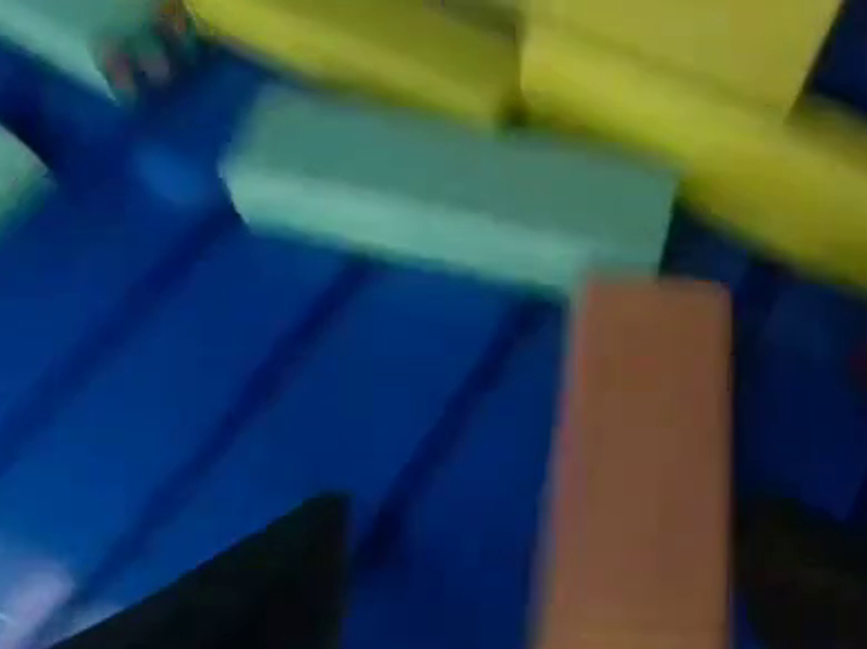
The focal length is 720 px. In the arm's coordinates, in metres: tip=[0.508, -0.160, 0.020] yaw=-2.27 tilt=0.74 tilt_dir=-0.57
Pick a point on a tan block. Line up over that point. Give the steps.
Tan block: at (632, 534)
Going straight down, the gripper lands at: (550, 524)
Error right in the picture: about 0.011 m
Error up in the picture: about -0.002 m
Picture right, in the arm's axes = (cos(yaw), sin(yaw)) = (cos(-2.27), sin(-2.27)) = (-0.644, -0.765)
Picture up, in the arm's axes = (-sin(yaw), cos(yaw)) = (0.765, -0.644)
Move = error right * picture right + error up * picture up = 0.011 * (-0.644, -0.765) + (-0.002) * (0.765, -0.644) = (-0.009, -0.007) m
Goal = tip + move = (0.508, -0.160) + (-0.009, -0.007) = (0.499, -0.167) m
Distance to move = sqrt((-0.009)^2 + (-0.007)^2) = 0.011 m
Already lined up (within 0.02 m)? 0.011 < 0.02, so yes
